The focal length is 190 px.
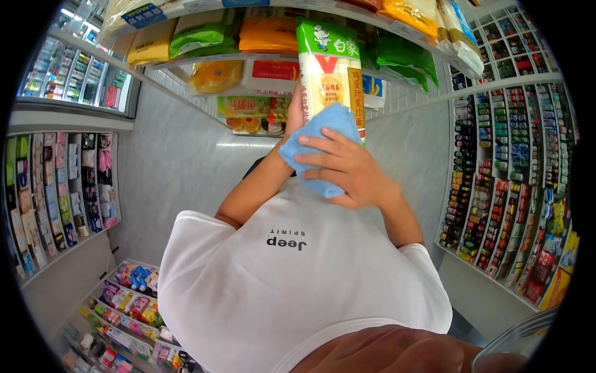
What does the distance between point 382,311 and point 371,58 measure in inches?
17.90

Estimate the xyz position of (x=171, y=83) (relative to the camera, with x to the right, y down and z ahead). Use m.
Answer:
(-0.378, -0.326, 0.437)

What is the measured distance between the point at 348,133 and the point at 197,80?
55.2 centimetres

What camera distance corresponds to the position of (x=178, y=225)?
0.854 ft

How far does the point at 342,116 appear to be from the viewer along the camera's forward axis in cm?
26.5

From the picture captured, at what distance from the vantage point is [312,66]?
23.7 centimetres

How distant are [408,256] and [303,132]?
312 mm

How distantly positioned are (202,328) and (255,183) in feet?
0.897

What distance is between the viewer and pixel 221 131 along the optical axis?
1423 millimetres

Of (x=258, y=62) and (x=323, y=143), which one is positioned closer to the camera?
(x=323, y=143)

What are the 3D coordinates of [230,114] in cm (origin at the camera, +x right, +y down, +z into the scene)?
(-33.0, -39.0, 91.3)

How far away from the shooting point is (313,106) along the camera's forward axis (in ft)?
0.859

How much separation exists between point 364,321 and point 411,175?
6.069ft

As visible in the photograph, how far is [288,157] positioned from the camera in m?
0.308

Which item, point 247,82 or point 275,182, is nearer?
point 275,182

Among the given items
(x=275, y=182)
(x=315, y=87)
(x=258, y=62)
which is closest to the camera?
(x=315, y=87)

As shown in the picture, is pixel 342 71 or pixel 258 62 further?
pixel 258 62

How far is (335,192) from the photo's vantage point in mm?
268

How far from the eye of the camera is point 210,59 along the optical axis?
312mm

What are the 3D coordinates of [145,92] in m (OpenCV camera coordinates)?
(-1.361, -0.884, 1.195)

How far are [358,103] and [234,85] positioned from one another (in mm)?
441

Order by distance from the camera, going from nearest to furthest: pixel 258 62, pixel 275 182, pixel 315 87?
pixel 315 87 < pixel 275 182 < pixel 258 62

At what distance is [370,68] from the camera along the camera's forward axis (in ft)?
1.086
